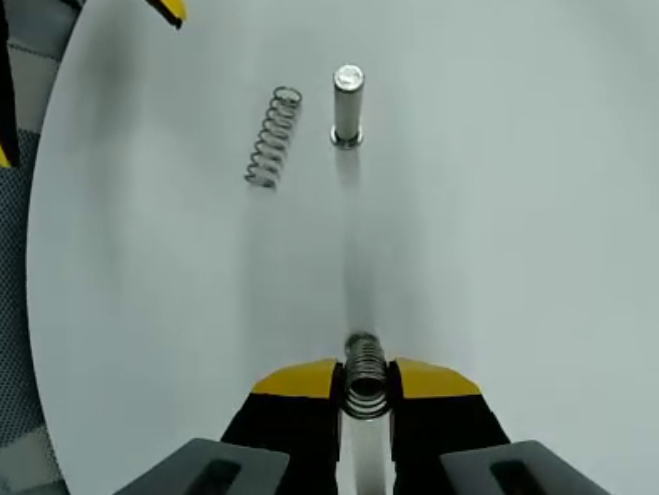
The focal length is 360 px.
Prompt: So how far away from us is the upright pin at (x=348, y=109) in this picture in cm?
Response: Around 13.8 centimeters.

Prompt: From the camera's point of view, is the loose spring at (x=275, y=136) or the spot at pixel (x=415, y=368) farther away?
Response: The loose spring at (x=275, y=136).

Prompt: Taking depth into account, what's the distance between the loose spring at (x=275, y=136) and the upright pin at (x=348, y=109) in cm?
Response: Around 5.3 centimeters.

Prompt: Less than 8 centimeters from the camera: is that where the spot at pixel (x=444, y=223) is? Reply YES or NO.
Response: NO.

